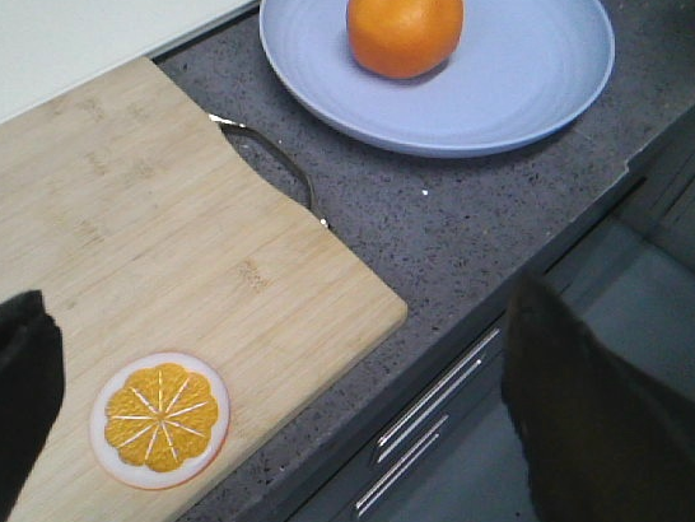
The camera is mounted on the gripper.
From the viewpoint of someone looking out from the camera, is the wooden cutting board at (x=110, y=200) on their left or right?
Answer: left
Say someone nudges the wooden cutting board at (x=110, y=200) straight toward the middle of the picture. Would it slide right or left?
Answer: right
